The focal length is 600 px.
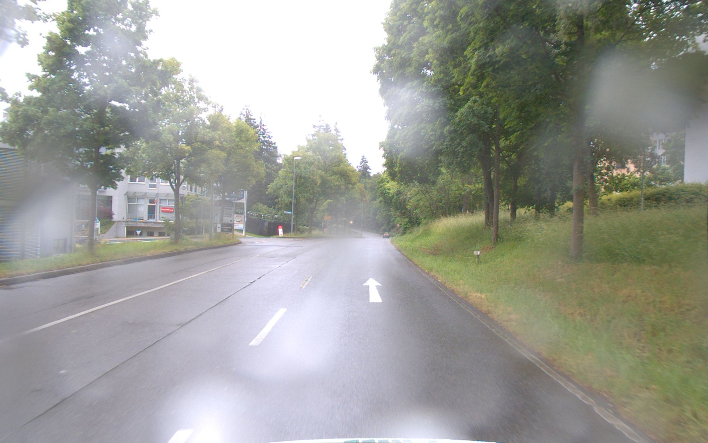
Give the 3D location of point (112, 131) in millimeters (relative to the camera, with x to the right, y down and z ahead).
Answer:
(-9752, -3257, 23476)

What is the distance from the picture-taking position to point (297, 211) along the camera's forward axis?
70.7 meters

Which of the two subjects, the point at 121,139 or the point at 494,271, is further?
the point at 121,139

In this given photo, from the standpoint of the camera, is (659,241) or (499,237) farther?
(499,237)

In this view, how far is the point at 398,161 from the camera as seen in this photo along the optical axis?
98.7 feet

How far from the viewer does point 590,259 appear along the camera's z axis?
14222 millimetres

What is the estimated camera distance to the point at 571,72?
13600 mm

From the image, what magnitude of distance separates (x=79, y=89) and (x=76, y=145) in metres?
2.05

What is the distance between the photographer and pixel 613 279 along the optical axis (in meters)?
11.9

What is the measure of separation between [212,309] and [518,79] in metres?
9.85

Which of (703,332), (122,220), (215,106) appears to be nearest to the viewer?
(703,332)

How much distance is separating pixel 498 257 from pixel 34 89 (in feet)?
55.8

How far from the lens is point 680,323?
8.49 m

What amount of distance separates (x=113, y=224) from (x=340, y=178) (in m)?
28.9

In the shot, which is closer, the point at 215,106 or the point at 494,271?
the point at 494,271

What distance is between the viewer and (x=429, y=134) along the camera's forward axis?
26.3m

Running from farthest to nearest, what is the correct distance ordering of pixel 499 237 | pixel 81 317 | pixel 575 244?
1. pixel 499 237
2. pixel 575 244
3. pixel 81 317

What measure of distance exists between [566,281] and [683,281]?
3.72 metres

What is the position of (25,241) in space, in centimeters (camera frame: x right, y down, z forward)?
(-1754, 118, 3129)

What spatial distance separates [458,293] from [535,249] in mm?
6505

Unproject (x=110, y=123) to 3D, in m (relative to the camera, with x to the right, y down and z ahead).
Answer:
(-8.93, -3.23, 21.35)

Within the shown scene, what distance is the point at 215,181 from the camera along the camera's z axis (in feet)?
113

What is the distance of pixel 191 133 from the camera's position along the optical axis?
30382mm
